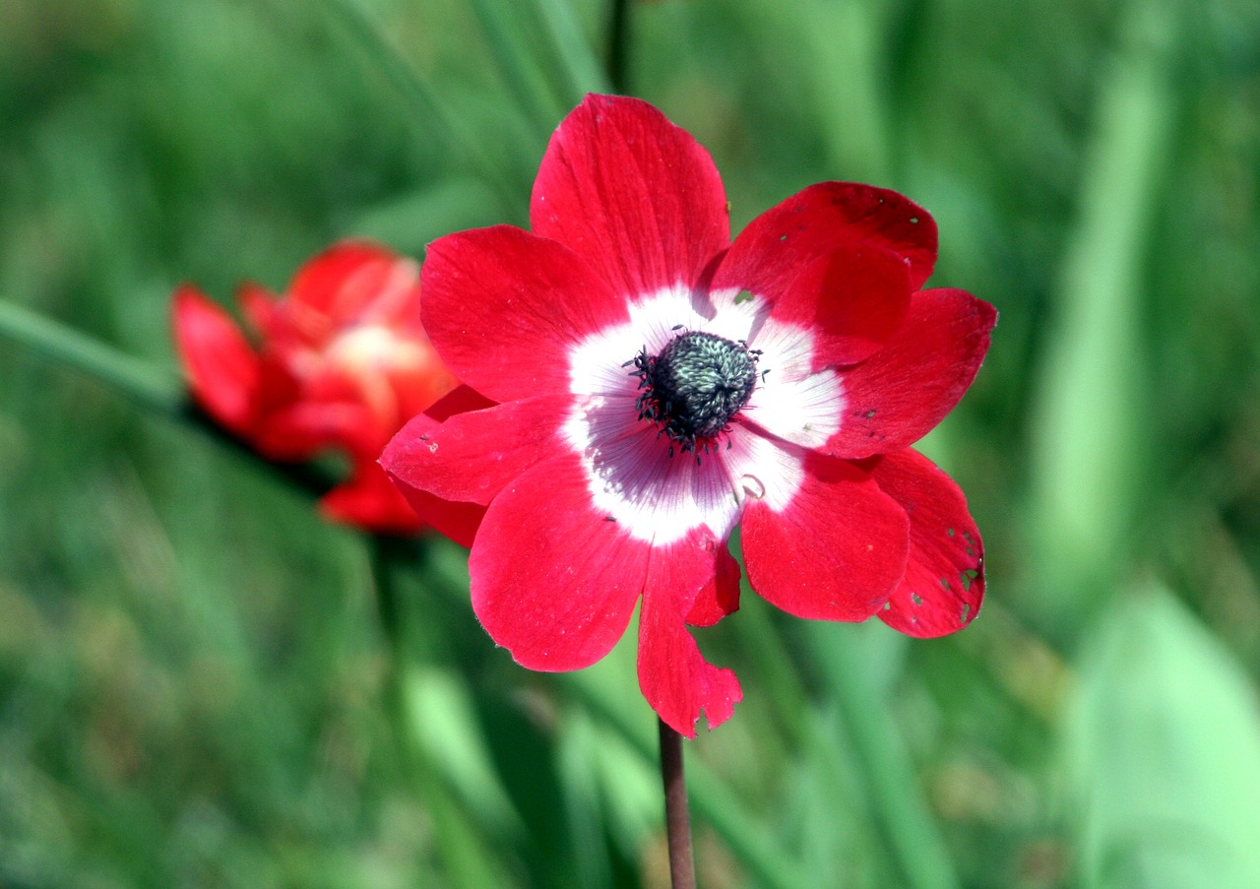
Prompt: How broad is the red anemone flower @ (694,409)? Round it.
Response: 2 inches

